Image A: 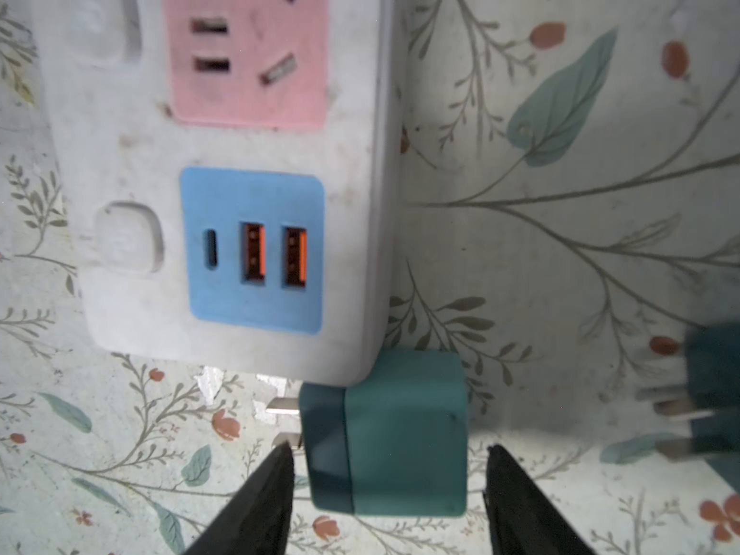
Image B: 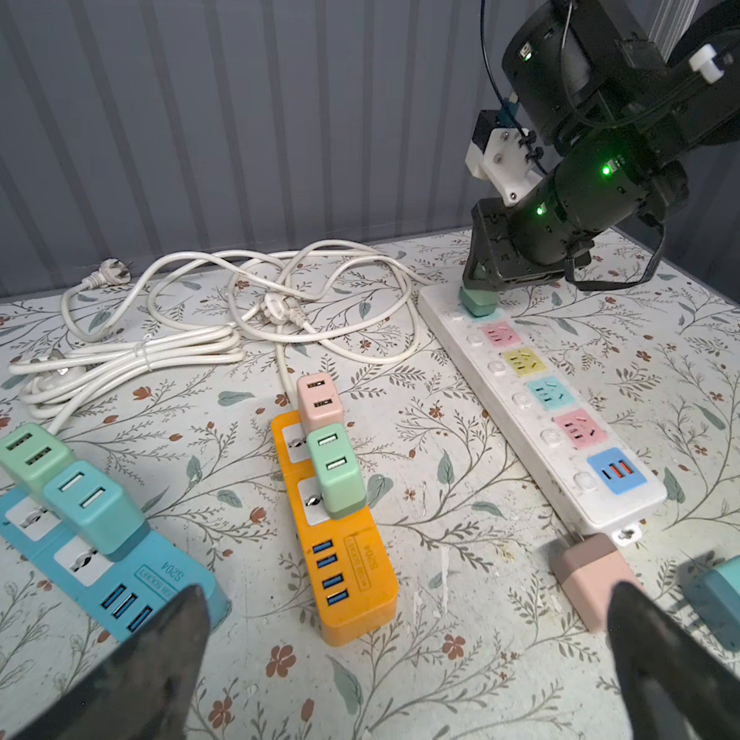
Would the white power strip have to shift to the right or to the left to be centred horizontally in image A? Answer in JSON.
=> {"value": "right"}
